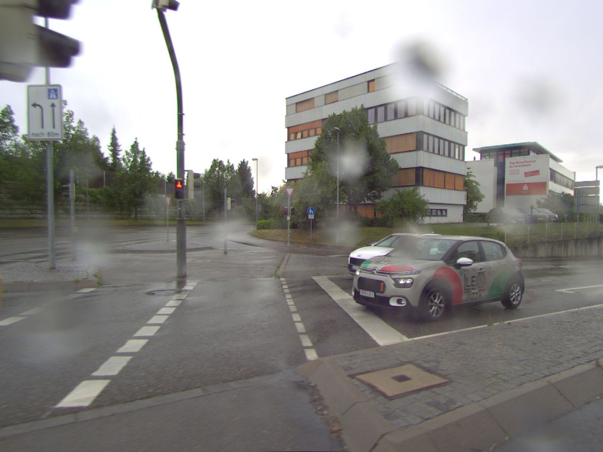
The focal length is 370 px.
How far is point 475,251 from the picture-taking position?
7180 millimetres

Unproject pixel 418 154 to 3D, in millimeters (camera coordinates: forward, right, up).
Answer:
(34334, 10833, 6387)

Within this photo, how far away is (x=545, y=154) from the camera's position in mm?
55672

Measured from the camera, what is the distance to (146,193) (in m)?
63.5

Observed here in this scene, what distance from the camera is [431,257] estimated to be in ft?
21.3

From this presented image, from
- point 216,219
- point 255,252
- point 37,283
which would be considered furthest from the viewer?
point 216,219

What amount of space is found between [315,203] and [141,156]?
37.4 meters

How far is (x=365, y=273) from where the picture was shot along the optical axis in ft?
22.1

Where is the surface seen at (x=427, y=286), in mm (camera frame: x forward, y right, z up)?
(6410, 2190, -1007)

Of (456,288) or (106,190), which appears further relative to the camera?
(106,190)

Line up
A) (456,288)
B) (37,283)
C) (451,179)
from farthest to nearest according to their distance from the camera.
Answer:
1. (451,179)
2. (37,283)
3. (456,288)

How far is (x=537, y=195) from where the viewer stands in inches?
2221

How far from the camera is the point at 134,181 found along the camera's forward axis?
52133 millimetres

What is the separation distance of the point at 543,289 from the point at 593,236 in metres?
30.3

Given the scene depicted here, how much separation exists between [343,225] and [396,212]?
435 centimetres

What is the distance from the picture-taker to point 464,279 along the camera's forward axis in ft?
22.4

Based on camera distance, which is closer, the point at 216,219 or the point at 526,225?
the point at 526,225

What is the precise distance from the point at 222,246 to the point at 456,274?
1459cm

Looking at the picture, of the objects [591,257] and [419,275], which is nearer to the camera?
[419,275]

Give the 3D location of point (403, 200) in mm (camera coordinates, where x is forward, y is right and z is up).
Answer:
(29322, 8105, 1939)

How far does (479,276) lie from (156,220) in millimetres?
57377

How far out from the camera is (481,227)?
27.0m

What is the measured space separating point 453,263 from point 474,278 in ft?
2.57
